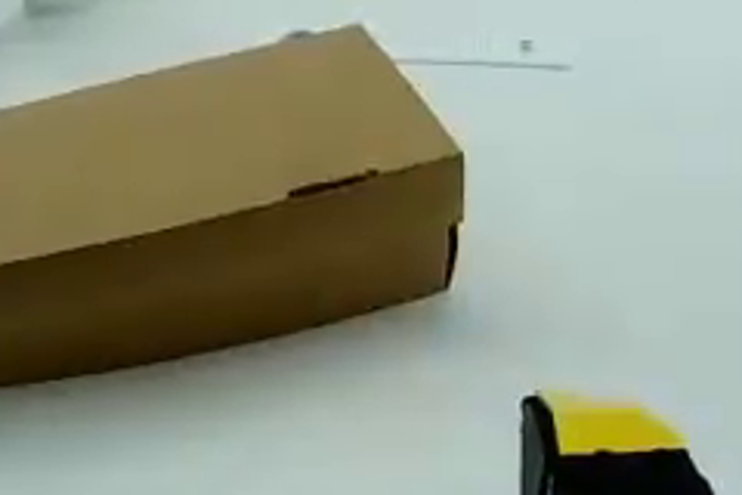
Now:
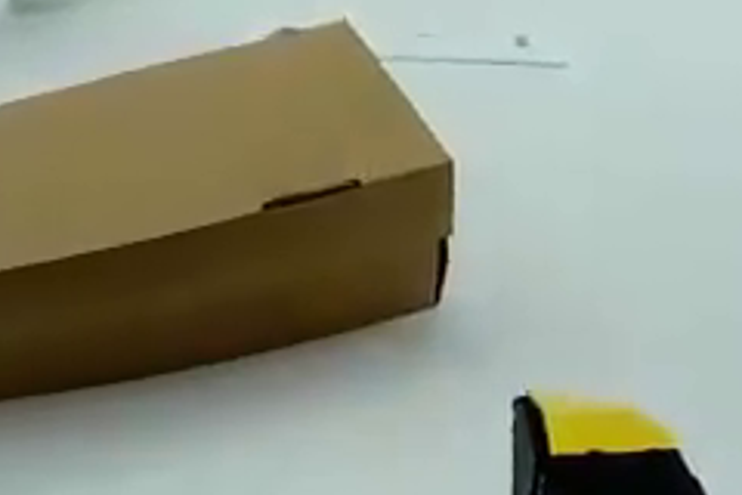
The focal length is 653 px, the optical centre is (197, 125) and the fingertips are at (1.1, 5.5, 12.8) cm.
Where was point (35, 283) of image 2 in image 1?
[69, 268]
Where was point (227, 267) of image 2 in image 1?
[250, 253]
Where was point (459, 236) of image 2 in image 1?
[467, 225]
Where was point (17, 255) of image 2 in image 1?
[53, 241]
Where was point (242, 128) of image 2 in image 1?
[265, 124]
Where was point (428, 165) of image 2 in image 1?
[439, 157]
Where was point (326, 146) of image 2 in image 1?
[343, 141]
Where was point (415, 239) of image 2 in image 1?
[427, 226]
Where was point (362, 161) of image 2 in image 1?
[378, 153]
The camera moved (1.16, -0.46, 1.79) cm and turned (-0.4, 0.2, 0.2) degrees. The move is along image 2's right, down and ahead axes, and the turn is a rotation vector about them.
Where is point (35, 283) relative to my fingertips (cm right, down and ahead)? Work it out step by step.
In image 1: (69, 268)
Lens distortion: too large to triangulate
Depth ~ 26.4 cm
Right of the camera ~ -6.8 cm
Down from the camera ~ 6.6 cm
Offset = (right, down, depth) - fingertips = (-6.8, 6.6, 26.4) - (1.1, 5.5, 12.8) = (-7.9, 1.1, 13.6) cm
Between the fingers? no
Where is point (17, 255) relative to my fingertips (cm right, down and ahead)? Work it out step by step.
In image 1: (53, 241)
Lens distortion: too large to triangulate
Depth ~ 26.4 cm
Right of the camera ~ -7.6 cm
Down from the camera ~ 5.5 cm
Offset = (right, down, depth) - fingertips = (-7.6, 5.5, 26.4) - (1.1, 5.5, 12.8) = (-8.7, 0.0, 13.6) cm
Between the fingers? no
